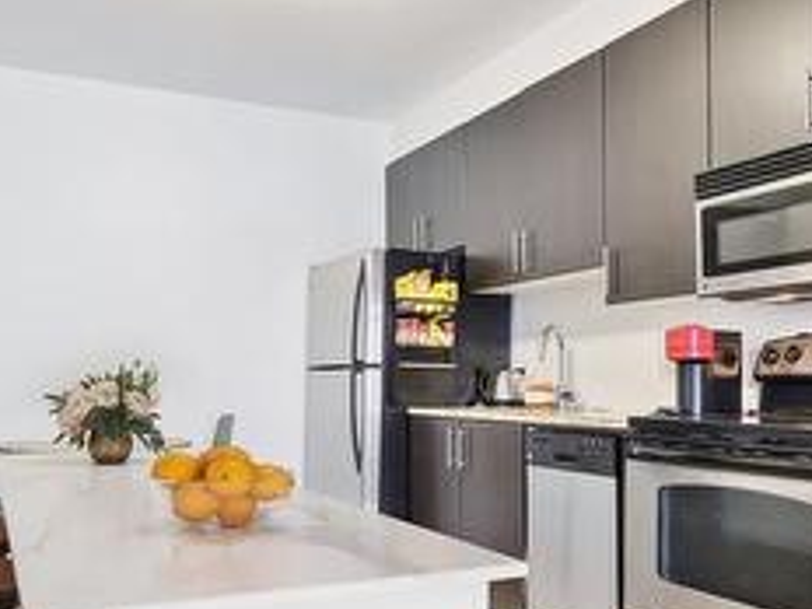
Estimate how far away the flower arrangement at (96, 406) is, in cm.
233.0
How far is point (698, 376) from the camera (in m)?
2.781
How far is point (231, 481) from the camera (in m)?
1.321
